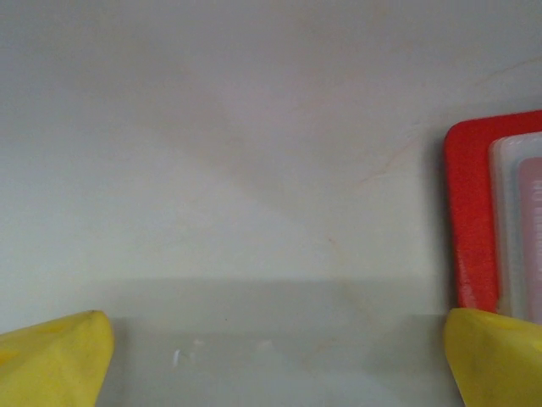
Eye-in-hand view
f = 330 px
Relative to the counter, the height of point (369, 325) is zero centimetres.
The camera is ten centimetres above the counter.
